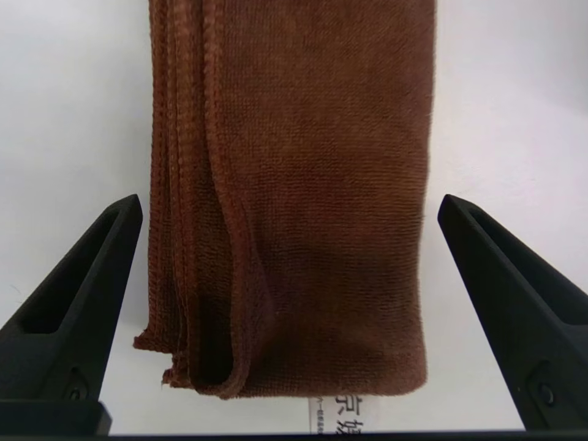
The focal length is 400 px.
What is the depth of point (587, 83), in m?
0.170
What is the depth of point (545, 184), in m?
0.179
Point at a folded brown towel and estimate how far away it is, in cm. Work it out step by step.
Pixel: (297, 201)
Edges: (151, 195), (424, 202)
Size in pixels = √((424 - 151)² + (202 - 195)²) = 273 px
Physical size ≈ 9.0 cm
Depth = focal length × physical size / size in pixels = 400 × 9.0 / 273 = 13.2 cm
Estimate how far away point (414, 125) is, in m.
0.127
